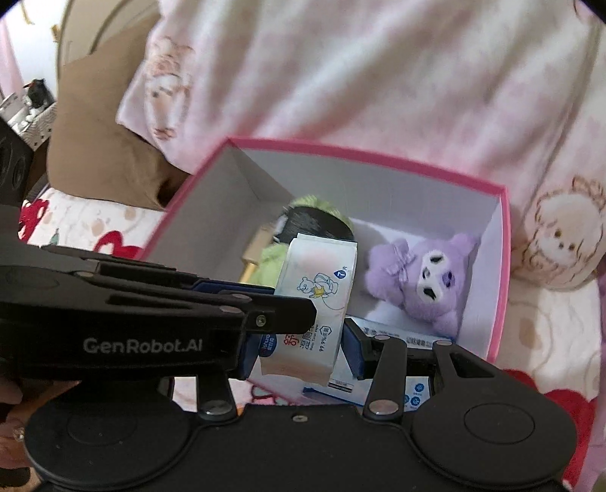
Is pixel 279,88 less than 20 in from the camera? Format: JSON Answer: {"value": true}
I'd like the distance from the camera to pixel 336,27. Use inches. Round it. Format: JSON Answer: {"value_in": 7}
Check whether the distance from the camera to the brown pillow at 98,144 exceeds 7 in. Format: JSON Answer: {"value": true}
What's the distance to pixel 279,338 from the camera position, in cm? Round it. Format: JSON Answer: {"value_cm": 14}
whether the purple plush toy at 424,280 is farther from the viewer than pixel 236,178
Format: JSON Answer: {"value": false}
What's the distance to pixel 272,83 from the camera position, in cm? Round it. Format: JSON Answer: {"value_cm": 24}
